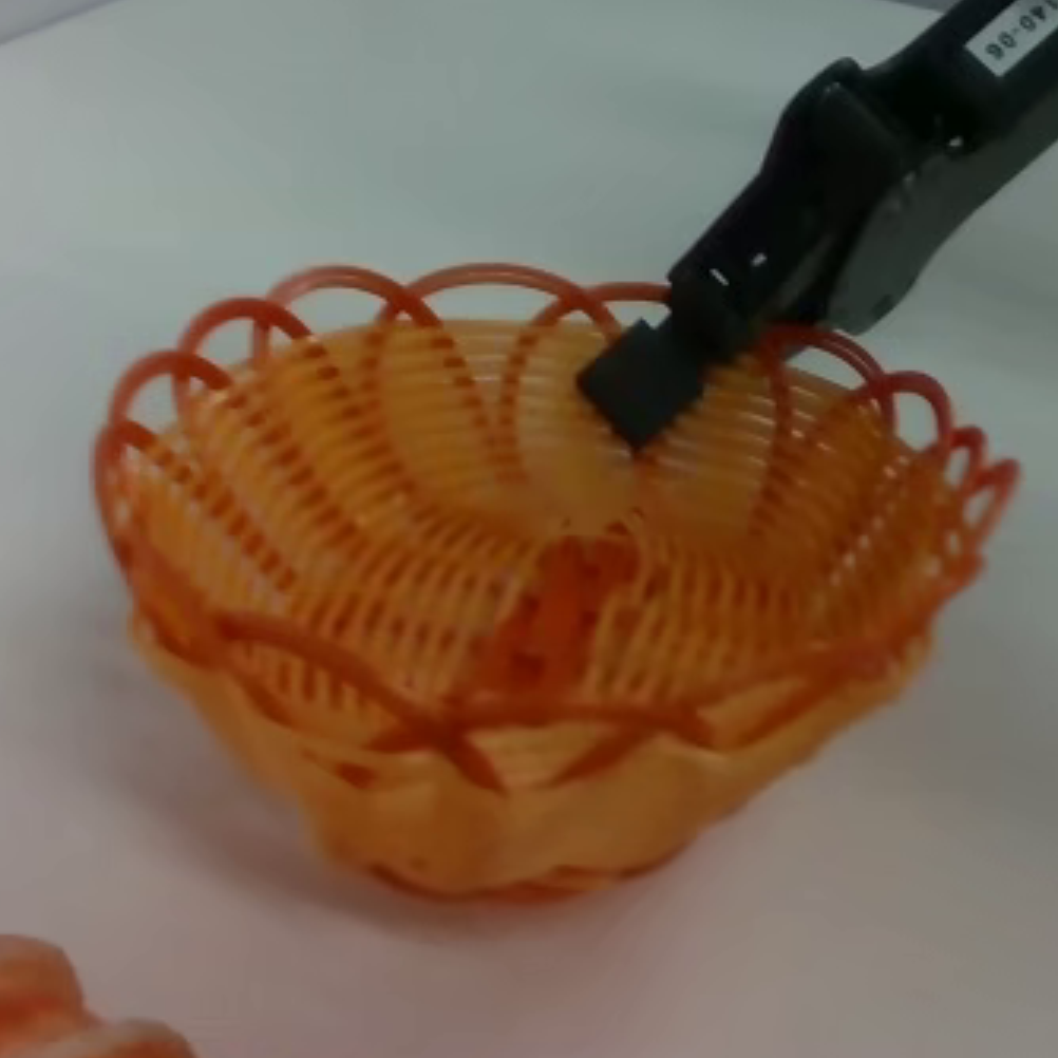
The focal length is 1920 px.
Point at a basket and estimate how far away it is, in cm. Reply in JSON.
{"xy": [517, 650], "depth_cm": 32.8}
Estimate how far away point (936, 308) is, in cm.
50.0
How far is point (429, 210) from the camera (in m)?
0.519
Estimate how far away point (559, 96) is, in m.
0.614
